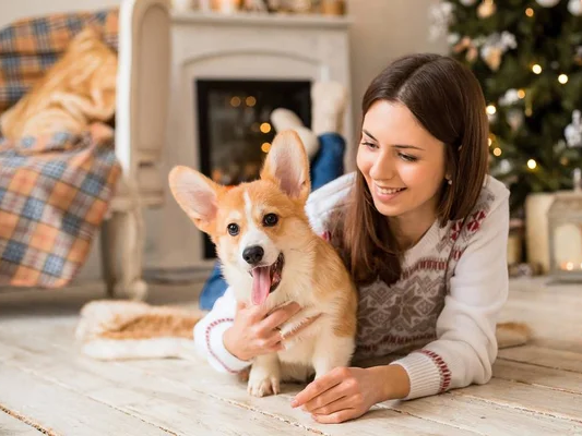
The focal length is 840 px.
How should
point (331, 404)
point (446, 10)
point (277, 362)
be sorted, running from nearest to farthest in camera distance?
point (331, 404)
point (277, 362)
point (446, 10)

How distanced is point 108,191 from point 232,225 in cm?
158

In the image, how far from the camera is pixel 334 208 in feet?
5.29

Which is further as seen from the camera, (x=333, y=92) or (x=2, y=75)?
(x=2, y=75)

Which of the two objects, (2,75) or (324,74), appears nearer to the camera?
(2,75)

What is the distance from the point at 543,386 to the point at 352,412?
1.33 feet

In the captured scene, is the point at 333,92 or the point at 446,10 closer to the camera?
the point at 333,92

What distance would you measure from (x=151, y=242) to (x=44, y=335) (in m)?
1.80

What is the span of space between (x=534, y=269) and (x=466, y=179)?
2278mm

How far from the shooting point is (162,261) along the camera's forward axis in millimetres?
4147

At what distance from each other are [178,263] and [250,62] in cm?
109

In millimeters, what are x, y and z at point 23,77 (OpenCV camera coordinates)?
(-1097, -576, 3445)

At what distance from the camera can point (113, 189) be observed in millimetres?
2824

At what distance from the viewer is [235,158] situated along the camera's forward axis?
4.33 m

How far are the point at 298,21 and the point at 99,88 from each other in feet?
4.60

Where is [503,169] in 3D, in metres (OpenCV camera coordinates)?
(0.94, -0.21, 3.68)

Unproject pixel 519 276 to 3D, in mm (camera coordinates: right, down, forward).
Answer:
(967, 248, 3527)

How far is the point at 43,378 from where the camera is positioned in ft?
5.74

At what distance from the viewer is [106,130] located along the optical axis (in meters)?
3.06

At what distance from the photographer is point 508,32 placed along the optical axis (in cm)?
391

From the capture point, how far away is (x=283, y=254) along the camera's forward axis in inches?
51.6

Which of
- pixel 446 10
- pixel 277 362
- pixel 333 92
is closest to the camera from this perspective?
pixel 277 362

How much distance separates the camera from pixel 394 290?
157 centimetres
